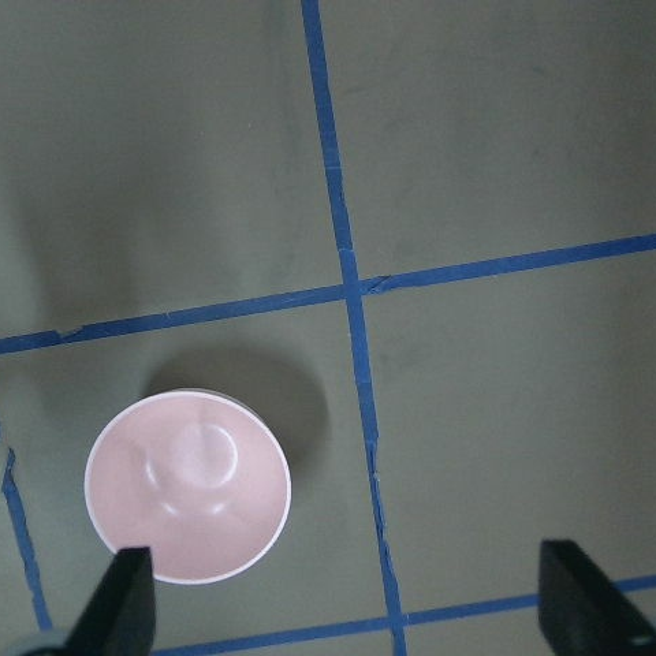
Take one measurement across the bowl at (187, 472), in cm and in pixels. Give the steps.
True size ≈ 11.9 cm
Opposite edges: (103, 431), (276, 538)
Size in the image = √((276 − 103)² + (538 − 431)²) = 203 px
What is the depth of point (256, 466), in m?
0.403
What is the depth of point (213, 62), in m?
0.374
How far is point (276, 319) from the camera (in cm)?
40.4
